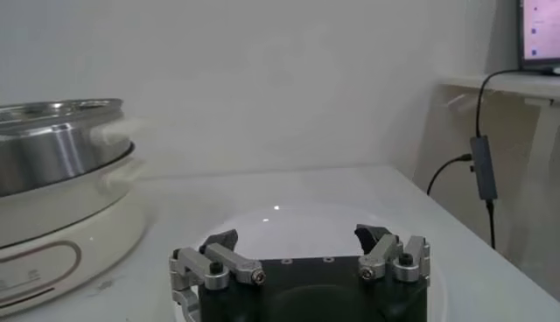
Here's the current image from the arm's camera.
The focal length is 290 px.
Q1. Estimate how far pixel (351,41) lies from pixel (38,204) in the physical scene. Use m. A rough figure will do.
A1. Straight line: 0.65 m.

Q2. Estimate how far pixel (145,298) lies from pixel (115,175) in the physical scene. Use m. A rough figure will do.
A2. Straight line: 0.17 m.

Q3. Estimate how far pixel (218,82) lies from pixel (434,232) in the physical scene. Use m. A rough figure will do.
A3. Straight line: 0.55 m.

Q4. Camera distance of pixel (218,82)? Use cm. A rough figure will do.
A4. It's 68 cm away.

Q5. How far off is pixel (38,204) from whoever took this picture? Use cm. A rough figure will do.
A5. Approximately 33 cm.

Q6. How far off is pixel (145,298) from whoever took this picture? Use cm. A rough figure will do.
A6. Estimated at 35 cm.

